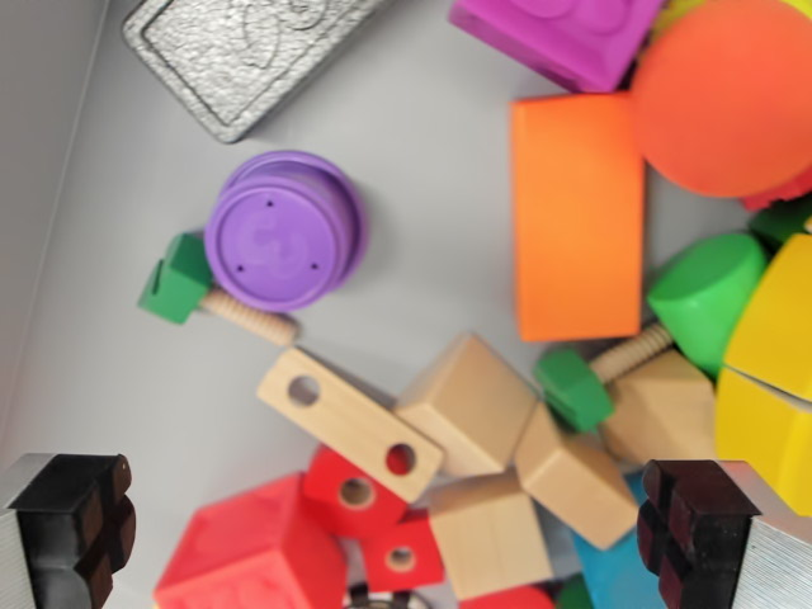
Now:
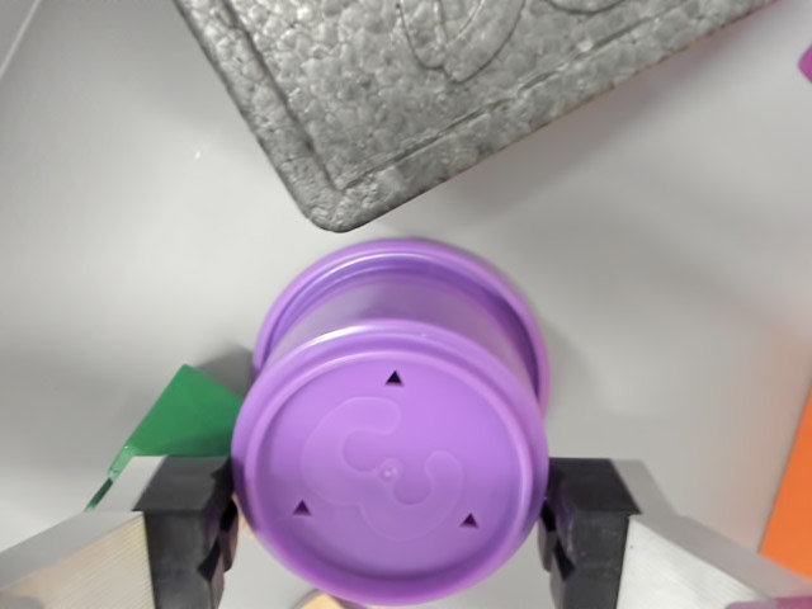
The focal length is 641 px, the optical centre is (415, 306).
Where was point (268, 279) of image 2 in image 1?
[218, 182]
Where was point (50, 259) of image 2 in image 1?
[116, 191]
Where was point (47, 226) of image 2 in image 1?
[112, 175]
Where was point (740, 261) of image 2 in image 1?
[452, 126]
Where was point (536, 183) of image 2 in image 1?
[337, 107]
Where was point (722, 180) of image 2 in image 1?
[429, 86]
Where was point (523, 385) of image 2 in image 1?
[329, 197]
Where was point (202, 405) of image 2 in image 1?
[198, 244]
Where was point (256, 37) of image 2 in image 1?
[177, 68]
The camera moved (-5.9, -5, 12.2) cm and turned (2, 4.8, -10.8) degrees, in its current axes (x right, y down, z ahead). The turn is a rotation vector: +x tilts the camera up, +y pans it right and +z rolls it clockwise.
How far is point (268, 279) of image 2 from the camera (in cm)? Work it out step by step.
In image 1: (218, 182)
Lens distortion: small
Corrected for the turn = (218, 182) rotated by (-2, -4.8, 10.8) degrees = (185, 161)
Shift in y = 161 - 279 = -118 px
Pixels from centre = 161 - 306 = -145 px
Depth = (focal length × move down - pixels from centre × move ahead) / shift = (641 × (-5) - (-145) × 12.2) / (-118) = (-3205 - (-1769)) / (-118) = -1436 / (-118) = 12.2 cm
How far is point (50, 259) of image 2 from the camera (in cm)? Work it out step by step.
In image 1: (116, 191)
Lens distortion: small
Corrected for the turn = (116, 191) rotated by (-2, -4.8, 10.8) degrees = (77, 149)
Shift in y = 149 - 259 = -110 px
Pixels from centre = 149 - 306 = -157 px
Depth = (focal length × move down - pixels from centre × move ahead) / shift = (641 × (-5) - (-157) × 12.2) / (-110) = (-3205 - (-1915.4)) / (-110) = -1289.6 / (-110) = 11.7 cm
